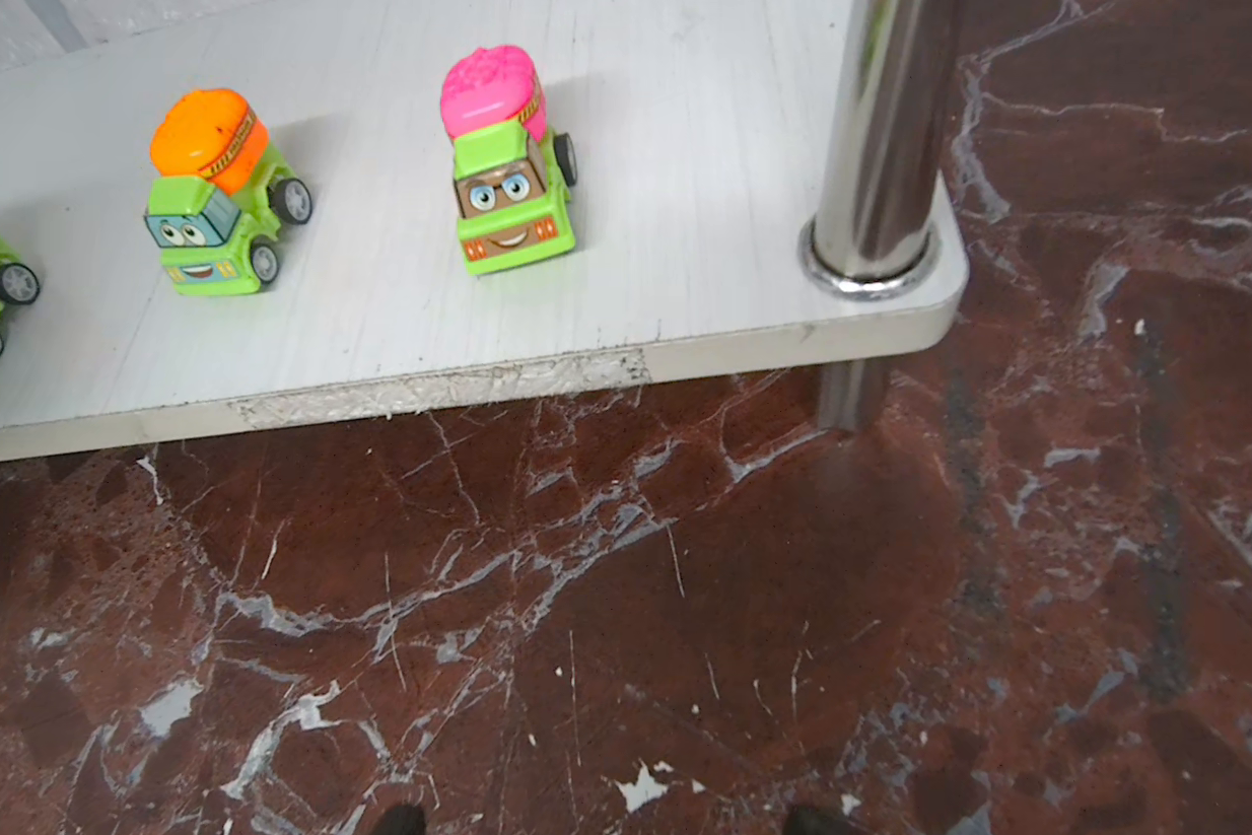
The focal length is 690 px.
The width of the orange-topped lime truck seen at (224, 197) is 45 mm.
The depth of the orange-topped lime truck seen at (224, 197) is 191 mm.
